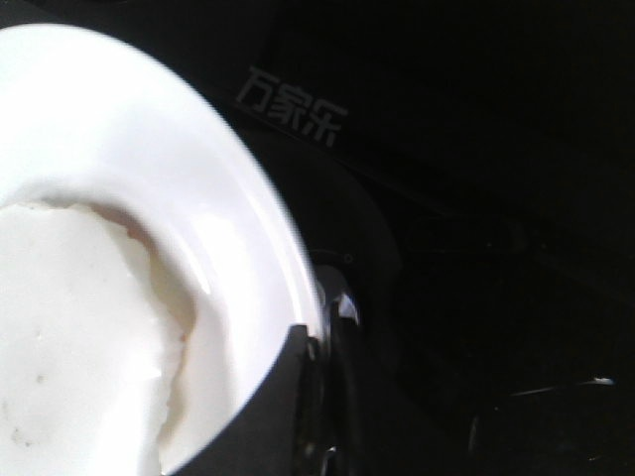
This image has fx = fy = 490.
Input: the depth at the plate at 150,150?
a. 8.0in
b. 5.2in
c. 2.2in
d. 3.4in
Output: b.
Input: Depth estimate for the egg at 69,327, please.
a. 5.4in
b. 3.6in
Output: a.
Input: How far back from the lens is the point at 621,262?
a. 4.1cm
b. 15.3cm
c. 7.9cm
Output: b.
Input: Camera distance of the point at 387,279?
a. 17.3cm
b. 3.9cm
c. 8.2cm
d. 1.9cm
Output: a.
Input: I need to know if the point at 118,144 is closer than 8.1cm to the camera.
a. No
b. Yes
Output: a.
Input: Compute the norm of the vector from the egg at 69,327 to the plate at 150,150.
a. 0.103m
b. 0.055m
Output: b.
